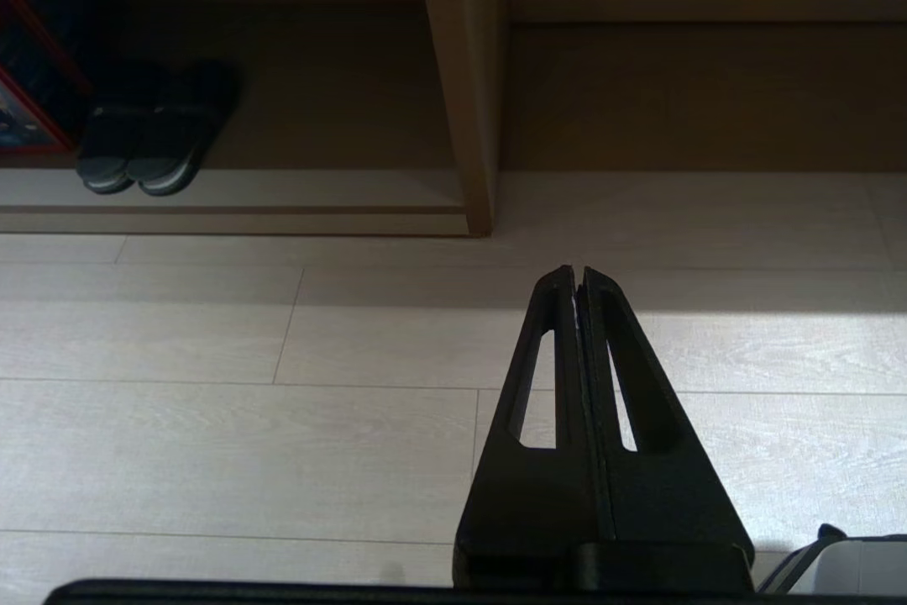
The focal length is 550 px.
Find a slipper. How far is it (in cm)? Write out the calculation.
Position in the image: (196, 106)
Endpoints: (153, 110), (212, 143)
Apparent size = sqrt((212 - 153)^2 + (143 - 110)^2) = 68 px
Actual size ≈ 10.6 cm
Distance = focal length * actual size / apparent size = 550 * 10.6 / 68 = 85.7 cm
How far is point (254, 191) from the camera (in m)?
0.830
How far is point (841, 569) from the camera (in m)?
0.411
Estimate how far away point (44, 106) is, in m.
0.819
